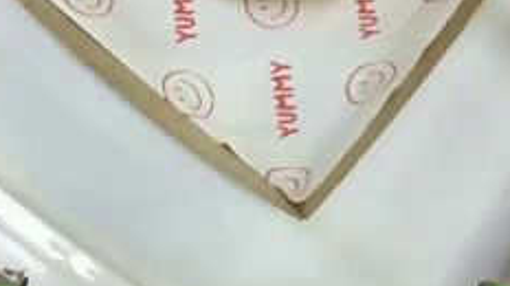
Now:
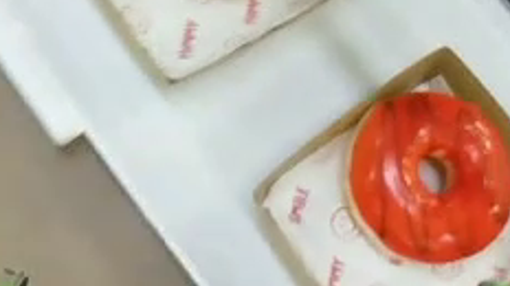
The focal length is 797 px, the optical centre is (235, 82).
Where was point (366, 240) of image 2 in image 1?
out of view
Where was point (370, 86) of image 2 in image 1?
out of view
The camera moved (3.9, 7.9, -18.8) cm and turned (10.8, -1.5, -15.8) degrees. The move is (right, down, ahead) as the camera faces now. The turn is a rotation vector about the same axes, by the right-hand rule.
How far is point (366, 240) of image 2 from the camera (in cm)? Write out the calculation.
Match in image 1: out of view, so can't triangulate
Depth ~ 41.4 cm
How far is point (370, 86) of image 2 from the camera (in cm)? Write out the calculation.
Match in image 1: out of view, so can't triangulate
Depth ~ 44.4 cm
